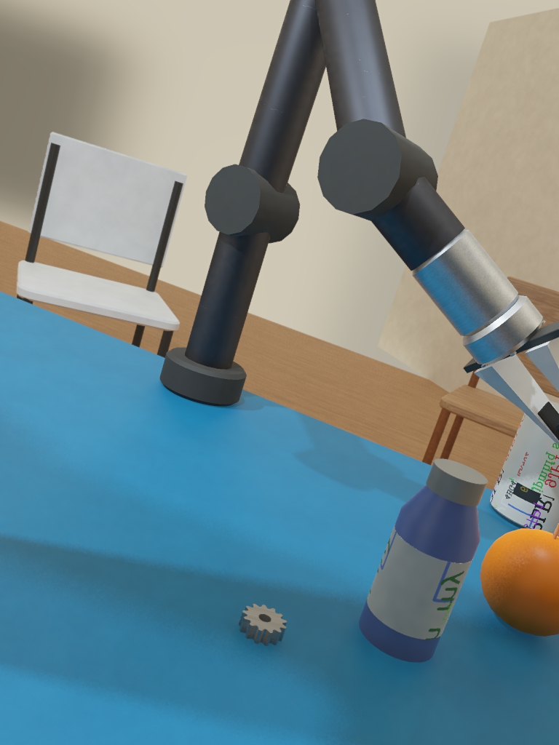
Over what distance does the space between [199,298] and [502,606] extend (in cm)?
496.4

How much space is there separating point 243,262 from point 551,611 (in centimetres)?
41.6

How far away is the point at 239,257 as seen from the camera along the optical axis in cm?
69.2

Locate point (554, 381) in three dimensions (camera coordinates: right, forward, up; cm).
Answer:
(19.9, 51.7, -0.7)

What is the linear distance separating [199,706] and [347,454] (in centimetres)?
41.1

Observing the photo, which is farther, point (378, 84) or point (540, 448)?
point (540, 448)

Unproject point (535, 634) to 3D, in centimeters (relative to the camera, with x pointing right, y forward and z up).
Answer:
(16.0, 44.6, -16.4)

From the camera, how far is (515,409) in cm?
227.1

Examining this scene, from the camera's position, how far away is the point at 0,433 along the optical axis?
0.506 meters

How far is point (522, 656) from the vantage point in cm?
42.9

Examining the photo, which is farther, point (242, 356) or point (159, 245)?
point (242, 356)

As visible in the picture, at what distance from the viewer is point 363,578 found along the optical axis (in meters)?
0.463

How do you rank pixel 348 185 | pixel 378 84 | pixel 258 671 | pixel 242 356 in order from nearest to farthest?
pixel 258 671 < pixel 348 185 < pixel 378 84 < pixel 242 356

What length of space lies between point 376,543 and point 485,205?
4628mm

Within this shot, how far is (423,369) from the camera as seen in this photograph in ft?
16.605

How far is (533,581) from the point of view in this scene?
43.1 cm

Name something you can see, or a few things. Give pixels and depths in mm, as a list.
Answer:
- gear (262, 625): 364 mm

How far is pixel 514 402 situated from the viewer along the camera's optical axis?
56.3 cm
